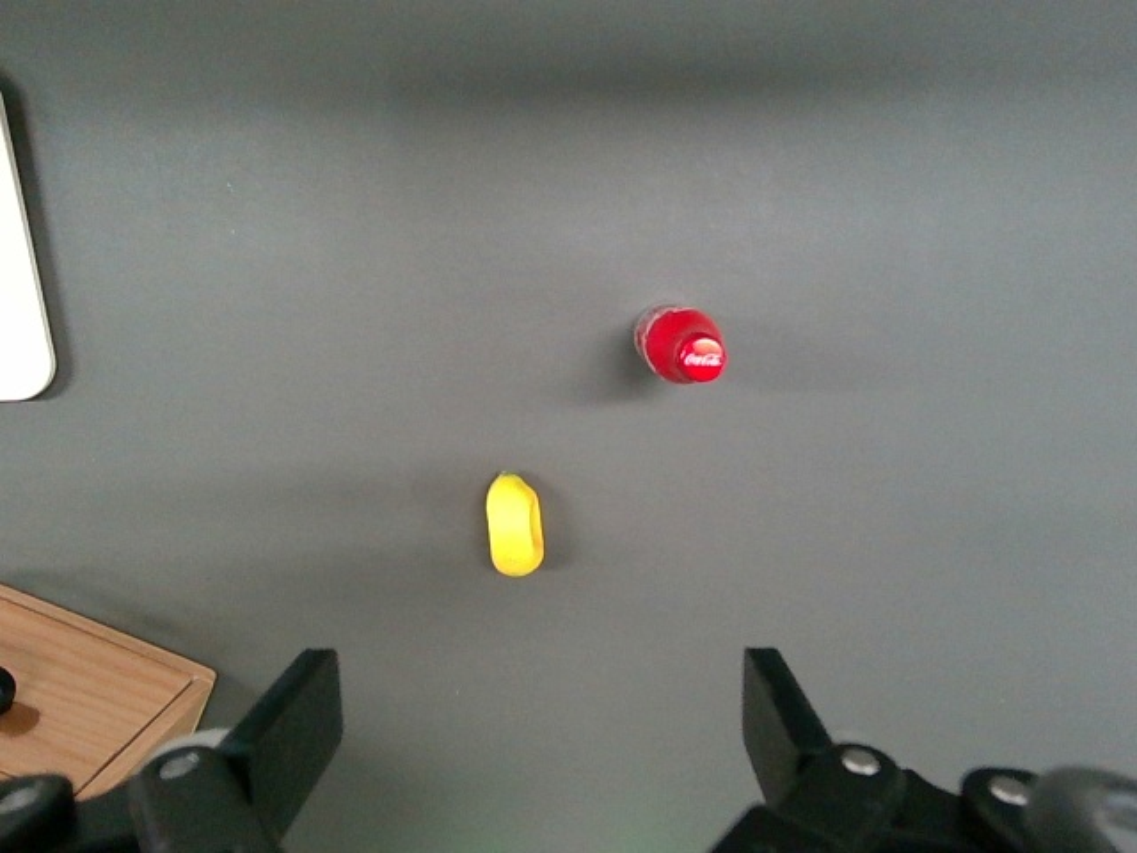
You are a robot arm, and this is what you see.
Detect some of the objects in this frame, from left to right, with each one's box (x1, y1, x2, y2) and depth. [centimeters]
yellow plastic object: [487, 473, 544, 578]; 55.0 cm
red coca-cola bottle: [634, 306, 727, 384]; 45.0 cm

